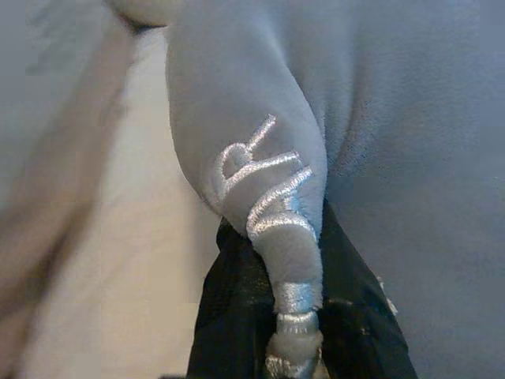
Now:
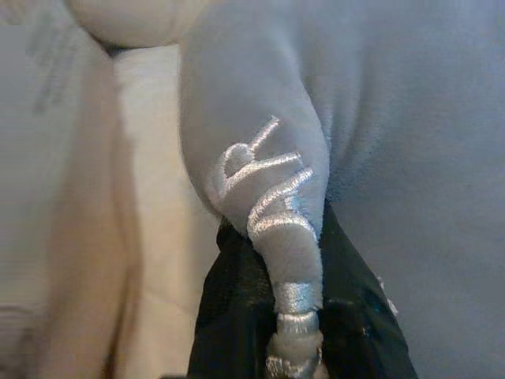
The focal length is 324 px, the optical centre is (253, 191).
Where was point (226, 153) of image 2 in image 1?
moved
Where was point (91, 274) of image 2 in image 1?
[56, 210]
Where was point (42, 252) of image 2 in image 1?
[13, 184]
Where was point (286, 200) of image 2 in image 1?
moved
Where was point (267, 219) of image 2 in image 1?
moved
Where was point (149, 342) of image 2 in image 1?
[87, 267]
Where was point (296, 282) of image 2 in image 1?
moved
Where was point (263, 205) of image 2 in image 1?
moved
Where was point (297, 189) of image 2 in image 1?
moved
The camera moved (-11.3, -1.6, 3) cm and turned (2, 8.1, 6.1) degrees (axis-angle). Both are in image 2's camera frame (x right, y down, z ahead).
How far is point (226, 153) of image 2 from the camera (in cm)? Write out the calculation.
Match in image 1: it moved, so can't triangulate
Depth by eye ≈ 8.1 cm
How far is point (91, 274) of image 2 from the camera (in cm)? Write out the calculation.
Match in image 1: (56, 210)
Lens distortion: small
Corrected for the turn = (56, 210) rotated by (-2, -8.1, -6.1) degrees = (-10, 250)
Parallax in x = -10 − 91 = -101 px
Pixels from centre = -10 − 253 = -263 px
Depth = (focal length × move right − pixels from centre × move ahead) ÷ parallax = (324 × (-11.3) − (-263) × 3) ÷ (-101) = (-3661.2 − (-789)) ÷ (-101) = -2872.2 ÷ (-101) = 28.4 cm
